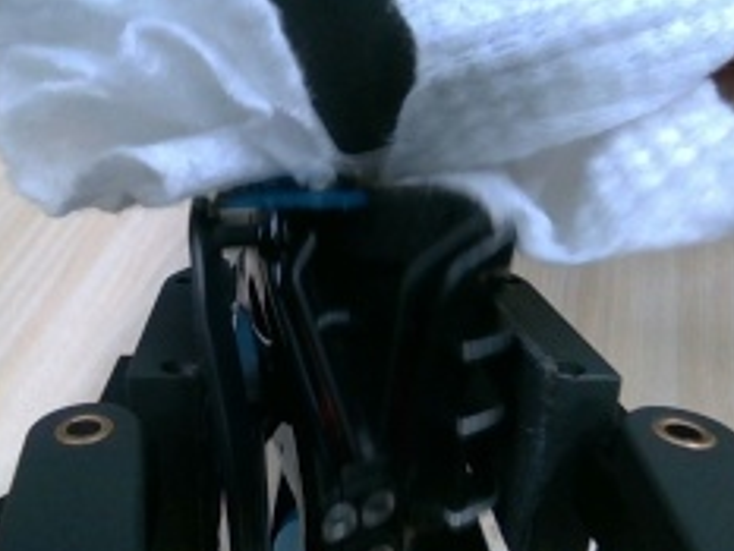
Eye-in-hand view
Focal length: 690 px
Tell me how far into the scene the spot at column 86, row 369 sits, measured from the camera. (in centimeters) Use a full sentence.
Looking through the camera, the spot at column 86, row 369 is about 18.8 cm away.
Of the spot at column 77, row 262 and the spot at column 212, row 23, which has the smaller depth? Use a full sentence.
Weighing the spot at column 77, row 262 against the spot at column 212, row 23 for camera distance, the nearer is the spot at column 212, row 23.
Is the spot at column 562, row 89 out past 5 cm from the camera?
yes
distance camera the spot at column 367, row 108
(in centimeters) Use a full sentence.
The spot at column 367, row 108 appears at a camera distance of 9.0 cm.
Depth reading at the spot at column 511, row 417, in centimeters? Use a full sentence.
Looking through the camera, the spot at column 511, row 417 is about 7.9 cm away.
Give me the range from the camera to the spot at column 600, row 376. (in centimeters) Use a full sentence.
Seen from the camera, the spot at column 600, row 376 lies at a depth of 7.5 cm.
